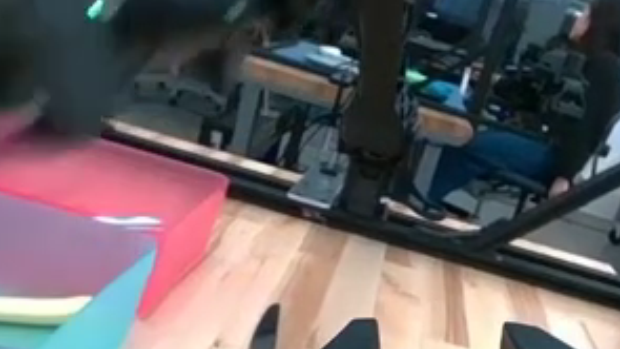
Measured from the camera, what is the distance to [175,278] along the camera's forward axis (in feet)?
1.745

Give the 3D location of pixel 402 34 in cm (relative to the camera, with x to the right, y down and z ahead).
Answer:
(8.6, -12.8, 63.3)

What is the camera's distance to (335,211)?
2.534ft

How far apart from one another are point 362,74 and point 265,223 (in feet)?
0.611

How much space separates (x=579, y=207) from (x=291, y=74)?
1.365 m

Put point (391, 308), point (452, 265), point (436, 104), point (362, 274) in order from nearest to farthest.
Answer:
point (391, 308)
point (362, 274)
point (452, 265)
point (436, 104)

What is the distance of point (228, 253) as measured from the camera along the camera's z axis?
2.050ft

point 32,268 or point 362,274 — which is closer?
point 32,268

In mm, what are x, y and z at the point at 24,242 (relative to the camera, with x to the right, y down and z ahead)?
(-181, 45, 452)

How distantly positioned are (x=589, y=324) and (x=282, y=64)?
5.054ft

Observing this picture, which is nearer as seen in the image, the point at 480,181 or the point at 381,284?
the point at 381,284

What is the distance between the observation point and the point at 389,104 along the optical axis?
27.52 inches

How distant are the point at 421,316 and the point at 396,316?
0.028 meters

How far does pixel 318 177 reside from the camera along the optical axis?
34.08 inches

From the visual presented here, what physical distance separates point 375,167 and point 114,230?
0.383m

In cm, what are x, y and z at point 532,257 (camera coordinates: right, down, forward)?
(26.8, 9.9, 79.0)

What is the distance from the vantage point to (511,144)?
216.8 centimetres

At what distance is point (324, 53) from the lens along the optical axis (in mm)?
2338

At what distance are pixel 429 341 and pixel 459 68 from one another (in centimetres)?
244.4

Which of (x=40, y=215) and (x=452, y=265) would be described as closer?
(x=40, y=215)

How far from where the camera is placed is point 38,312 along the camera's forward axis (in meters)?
0.421

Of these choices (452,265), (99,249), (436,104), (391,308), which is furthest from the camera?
(436,104)

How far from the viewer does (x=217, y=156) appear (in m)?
0.892
